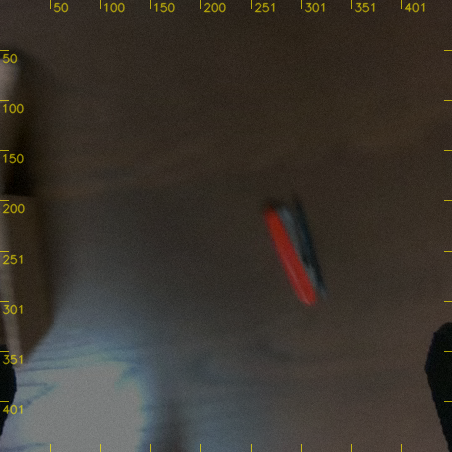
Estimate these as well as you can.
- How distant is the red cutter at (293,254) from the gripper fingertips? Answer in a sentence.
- The straight-line distance between the gripper tips and the red cutter at (293,254) is 33.5cm.
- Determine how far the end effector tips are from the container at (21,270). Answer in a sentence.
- The distance from the fingertips to the container at (21,270) is 29.3cm.
